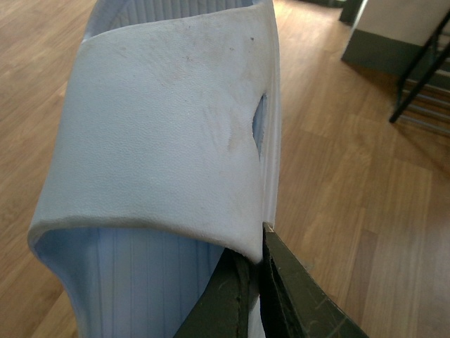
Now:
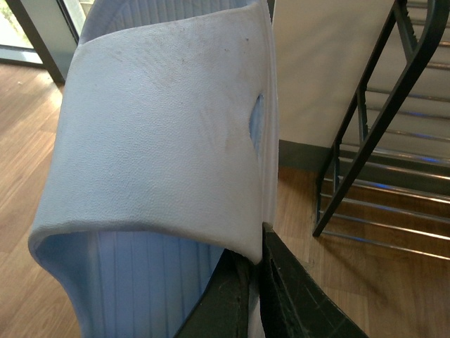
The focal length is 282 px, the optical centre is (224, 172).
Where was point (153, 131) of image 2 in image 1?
moved
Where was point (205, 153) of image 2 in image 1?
moved
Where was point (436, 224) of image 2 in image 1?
out of view
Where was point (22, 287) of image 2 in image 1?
hidden
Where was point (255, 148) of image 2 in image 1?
moved
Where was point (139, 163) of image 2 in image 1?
moved
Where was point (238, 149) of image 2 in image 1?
moved
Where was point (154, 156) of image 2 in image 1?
moved
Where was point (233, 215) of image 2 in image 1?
moved
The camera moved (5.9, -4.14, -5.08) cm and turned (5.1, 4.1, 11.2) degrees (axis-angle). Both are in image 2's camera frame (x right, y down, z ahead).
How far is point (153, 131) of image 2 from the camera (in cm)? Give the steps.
Match in image 1: it moved, so can't triangulate
Depth ≈ 7.2 cm
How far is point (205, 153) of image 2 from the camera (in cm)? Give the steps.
Match in image 1: it moved, so can't triangulate
Depth ≈ 7.3 cm
